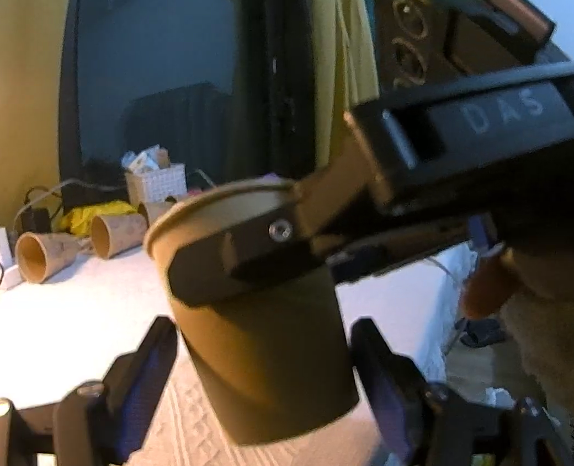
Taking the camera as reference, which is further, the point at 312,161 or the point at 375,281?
the point at 312,161

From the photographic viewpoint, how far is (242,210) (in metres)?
0.101

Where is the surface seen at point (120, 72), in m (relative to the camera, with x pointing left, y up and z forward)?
(0.379, 0.378, 0.651)

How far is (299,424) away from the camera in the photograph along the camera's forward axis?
0.090 meters

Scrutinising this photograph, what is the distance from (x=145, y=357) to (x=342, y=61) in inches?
50.34

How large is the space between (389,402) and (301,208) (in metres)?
0.055

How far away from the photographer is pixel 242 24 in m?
1.150

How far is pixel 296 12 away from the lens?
1114 millimetres

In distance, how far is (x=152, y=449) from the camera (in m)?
0.166

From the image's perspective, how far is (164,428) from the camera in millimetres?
184

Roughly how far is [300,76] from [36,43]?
3.160 feet

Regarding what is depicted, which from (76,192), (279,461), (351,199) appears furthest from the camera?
(76,192)

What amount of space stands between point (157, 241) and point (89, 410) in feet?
0.194

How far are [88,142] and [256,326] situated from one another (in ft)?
2.238

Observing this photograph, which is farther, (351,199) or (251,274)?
(251,274)

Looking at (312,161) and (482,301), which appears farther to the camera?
(312,161)

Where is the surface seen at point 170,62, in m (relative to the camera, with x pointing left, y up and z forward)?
(0.317, 0.482, 0.821)

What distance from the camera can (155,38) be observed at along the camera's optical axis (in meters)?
0.743

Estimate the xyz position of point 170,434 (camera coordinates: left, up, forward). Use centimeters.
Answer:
(7.3, -13.1, 18.0)

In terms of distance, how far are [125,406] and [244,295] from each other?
0.147 feet

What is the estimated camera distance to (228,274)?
8.5 cm

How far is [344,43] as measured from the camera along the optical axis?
113.0 cm

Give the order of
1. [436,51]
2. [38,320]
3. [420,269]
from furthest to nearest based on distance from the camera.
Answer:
1. [420,269]
2. [38,320]
3. [436,51]
